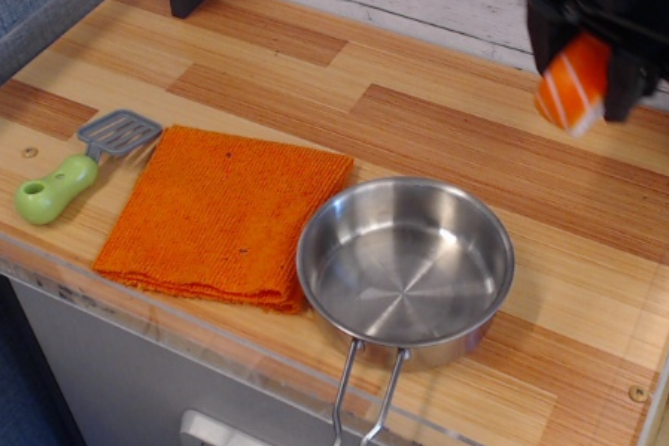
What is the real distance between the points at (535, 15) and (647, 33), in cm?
5.7
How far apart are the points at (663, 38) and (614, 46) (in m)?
0.035
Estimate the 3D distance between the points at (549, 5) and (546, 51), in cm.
2.6
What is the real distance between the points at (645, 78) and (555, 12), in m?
0.050
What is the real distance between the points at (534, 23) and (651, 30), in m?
0.062
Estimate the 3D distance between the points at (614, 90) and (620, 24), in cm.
2.8
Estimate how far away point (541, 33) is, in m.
0.405
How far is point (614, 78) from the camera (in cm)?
38.6
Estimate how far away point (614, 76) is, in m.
0.385
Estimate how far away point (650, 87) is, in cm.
41.2
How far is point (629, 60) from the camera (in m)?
0.371
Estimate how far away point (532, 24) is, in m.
0.406
